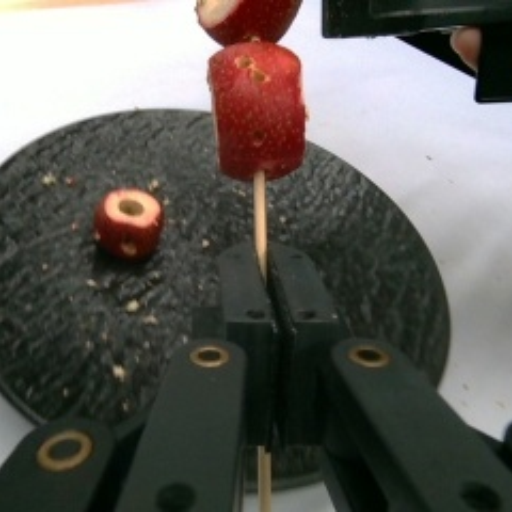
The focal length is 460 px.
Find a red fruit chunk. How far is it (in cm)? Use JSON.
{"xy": [252, 69], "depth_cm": 8.4}
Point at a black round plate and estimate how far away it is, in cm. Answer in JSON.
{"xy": [73, 318], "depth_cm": 17.3}
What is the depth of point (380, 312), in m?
0.201
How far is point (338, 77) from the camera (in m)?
0.398
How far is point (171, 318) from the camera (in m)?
0.185
